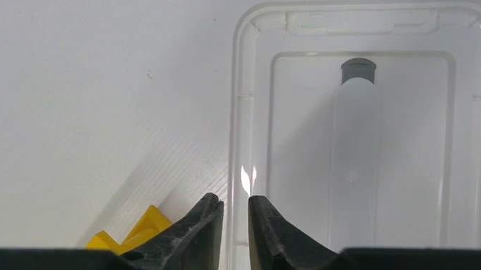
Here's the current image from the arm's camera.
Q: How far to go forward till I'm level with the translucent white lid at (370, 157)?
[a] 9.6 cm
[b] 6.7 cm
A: a
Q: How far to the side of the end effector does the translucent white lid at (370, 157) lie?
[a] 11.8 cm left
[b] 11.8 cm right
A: b
